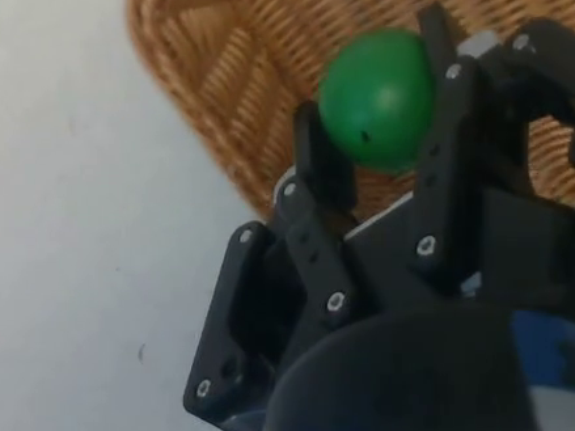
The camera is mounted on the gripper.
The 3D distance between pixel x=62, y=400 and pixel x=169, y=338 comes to 4.3 inches.
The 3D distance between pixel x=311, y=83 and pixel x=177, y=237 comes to 5.4 inches.
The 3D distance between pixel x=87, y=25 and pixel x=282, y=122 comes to 4.3 inches.
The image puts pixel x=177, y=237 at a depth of 18.4 inches.
